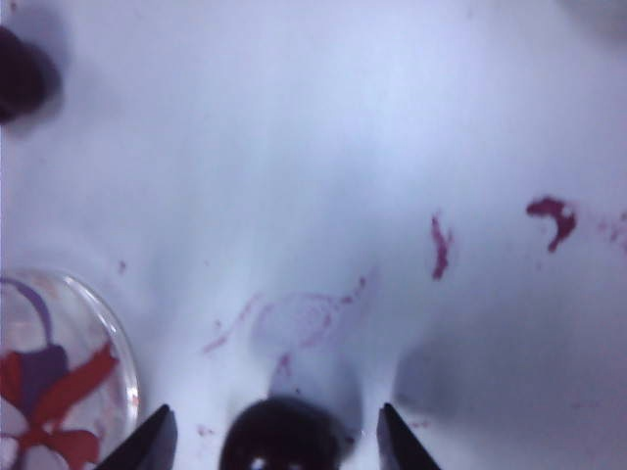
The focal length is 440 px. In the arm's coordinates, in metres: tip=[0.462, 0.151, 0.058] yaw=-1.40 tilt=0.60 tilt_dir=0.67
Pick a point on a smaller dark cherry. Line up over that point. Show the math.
Smaller dark cherry: pixel (21, 74)
Spot straight below the gripper: (313, 372)
Offset right in the picture ≈ -0.084 m
Offset up in the picture ≈ 0.080 m
Picture right, in the arm's axes = (cos(yaw), sin(yaw)) = (cos(-1.40), sin(-1.40)) = (0.170, -0.985)
Picture up, in the arm's axes = (-sin(yaw), cos(yaw)) = (0.985, 0.170)
Move = offset right × picture right + offset up × picture up = -0.084 × (0.170, -0.985) + 0.080 × (0.985, 0.170) = (0.065, 0.096) m
Target = tip + move = (0.462, 0.151) + (0.065, 0.096) = (0.527, 0.247) m
Length of the move = √(0.065² + 0.096²) = 0.116 m
Lined up before the move (within 0.02 m)? 0.116 ≥ 0.02, so no
